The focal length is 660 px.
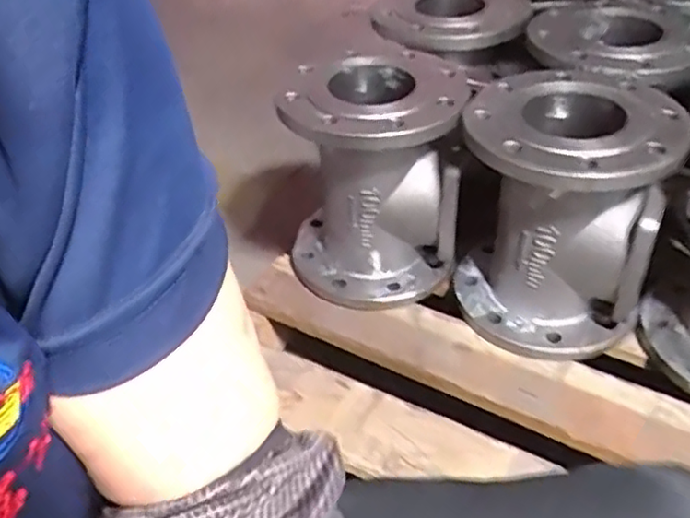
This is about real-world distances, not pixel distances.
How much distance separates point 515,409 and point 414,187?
268 millimetres

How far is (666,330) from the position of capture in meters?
0.714

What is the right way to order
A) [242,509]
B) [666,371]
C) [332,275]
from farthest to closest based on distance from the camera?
[332,275] → [666,371] → [242,509]

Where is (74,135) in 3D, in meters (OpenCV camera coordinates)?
(-0.071, -0.032, 0.171)

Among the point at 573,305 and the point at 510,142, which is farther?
the point at 573,305

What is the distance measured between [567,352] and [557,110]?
0.262m

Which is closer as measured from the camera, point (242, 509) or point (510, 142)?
point (242, 509)

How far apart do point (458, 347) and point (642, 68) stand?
345mm

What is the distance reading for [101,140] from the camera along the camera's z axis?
182mm

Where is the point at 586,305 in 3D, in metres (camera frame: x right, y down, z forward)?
(0.274, 0.053, 0.744)

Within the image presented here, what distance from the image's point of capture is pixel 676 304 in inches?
28.42

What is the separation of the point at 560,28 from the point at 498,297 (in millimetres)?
321

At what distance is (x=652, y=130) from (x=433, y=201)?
238 mm

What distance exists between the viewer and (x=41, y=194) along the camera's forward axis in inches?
6.82

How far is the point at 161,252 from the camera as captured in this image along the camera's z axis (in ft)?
0.694

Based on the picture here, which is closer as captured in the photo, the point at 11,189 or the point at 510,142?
the point at 11,189

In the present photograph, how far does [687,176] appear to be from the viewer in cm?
85.4

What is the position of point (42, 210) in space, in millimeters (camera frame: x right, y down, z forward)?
(-81, -13, 176)

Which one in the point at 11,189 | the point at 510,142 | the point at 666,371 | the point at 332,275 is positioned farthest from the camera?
the point at 332,275

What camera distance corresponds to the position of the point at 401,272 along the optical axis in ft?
2.677

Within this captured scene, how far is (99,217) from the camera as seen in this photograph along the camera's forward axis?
189mm

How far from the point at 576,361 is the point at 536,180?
241 mm

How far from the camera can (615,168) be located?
21.74 inches
